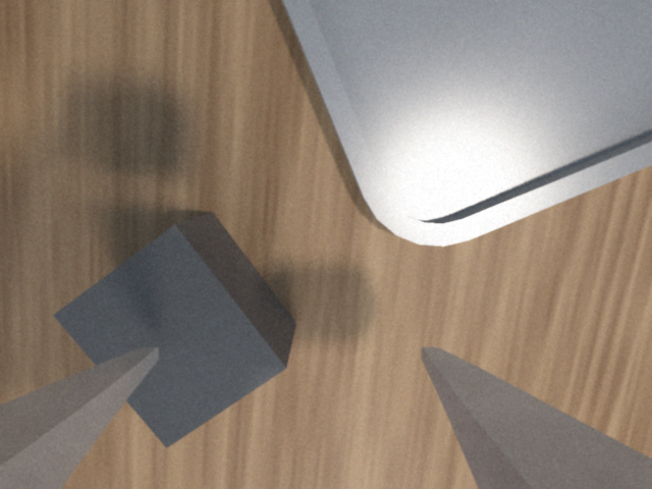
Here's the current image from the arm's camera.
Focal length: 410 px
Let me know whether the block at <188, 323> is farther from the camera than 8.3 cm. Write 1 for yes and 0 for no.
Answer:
1
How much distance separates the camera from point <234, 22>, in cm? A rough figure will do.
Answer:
14 cm
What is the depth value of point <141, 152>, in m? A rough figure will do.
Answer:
0.15 m
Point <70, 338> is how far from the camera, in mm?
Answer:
162 mm
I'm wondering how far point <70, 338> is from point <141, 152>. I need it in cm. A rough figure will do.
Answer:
8 cm
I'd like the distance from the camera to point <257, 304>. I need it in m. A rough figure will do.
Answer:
0.13 m
